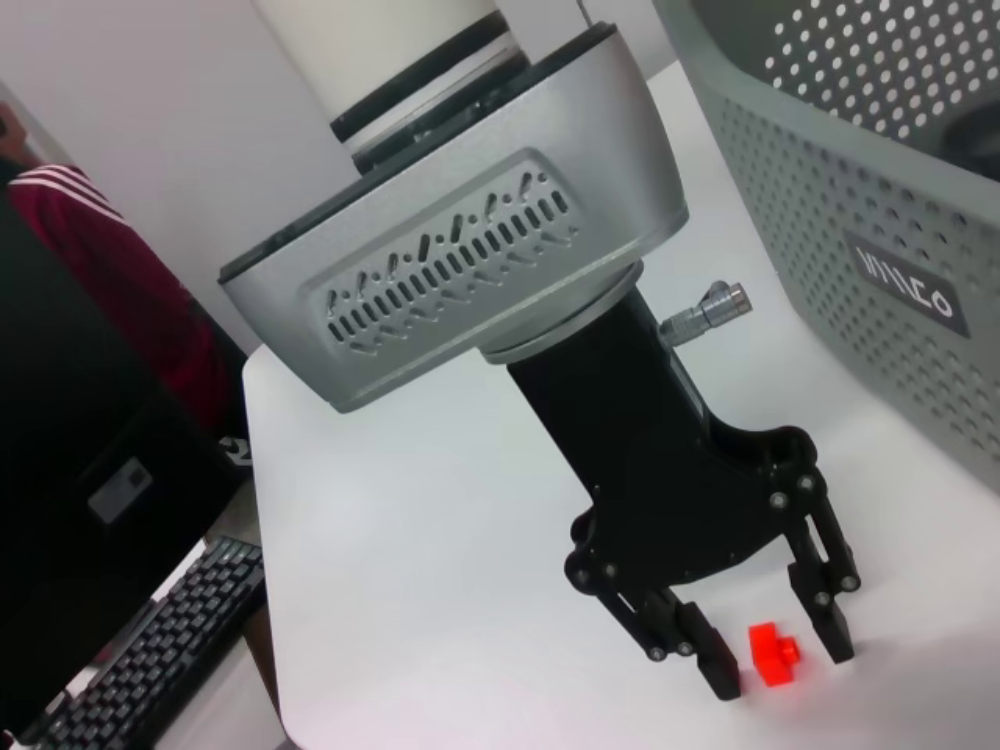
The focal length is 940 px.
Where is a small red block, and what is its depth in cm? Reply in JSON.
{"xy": [774, 653], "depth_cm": 31.7}
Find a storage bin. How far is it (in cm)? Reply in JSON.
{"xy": [875, 188], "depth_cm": 26.8}
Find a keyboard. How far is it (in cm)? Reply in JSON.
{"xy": [142, 674], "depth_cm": 82.9}
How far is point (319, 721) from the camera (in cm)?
42.6
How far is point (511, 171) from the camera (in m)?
0.199
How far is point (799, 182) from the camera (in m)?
0.324
